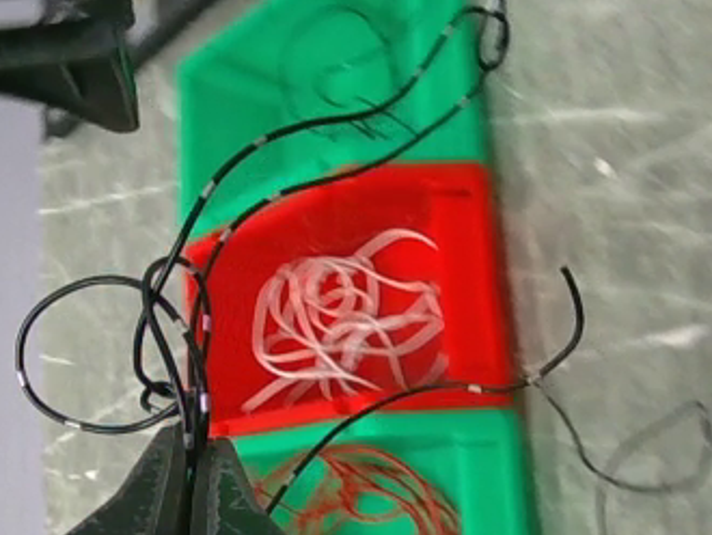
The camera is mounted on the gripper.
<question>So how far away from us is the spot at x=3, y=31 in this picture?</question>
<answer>33.7 centimeters</answer>
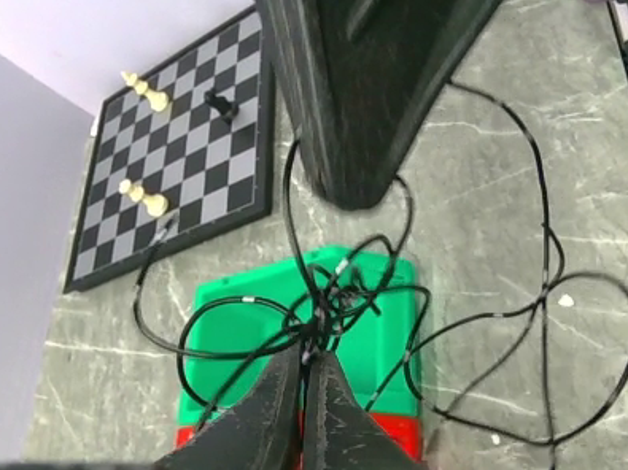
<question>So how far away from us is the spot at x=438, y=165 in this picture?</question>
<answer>54.2 centimeters</answer>
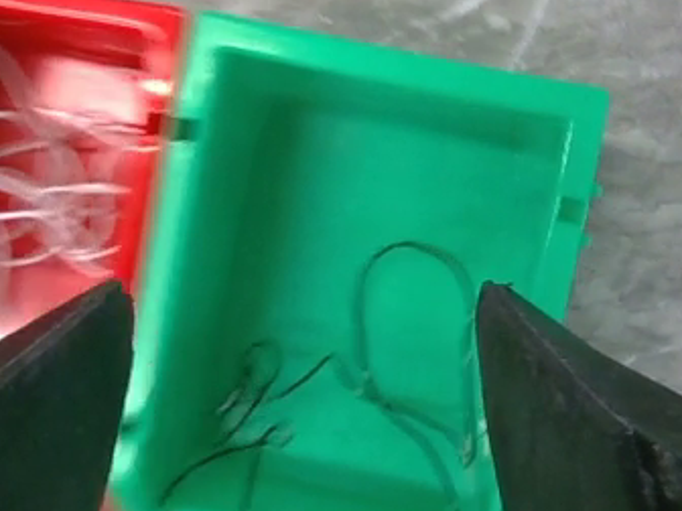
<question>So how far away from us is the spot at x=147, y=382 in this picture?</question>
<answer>23.3 centimeters</answer>
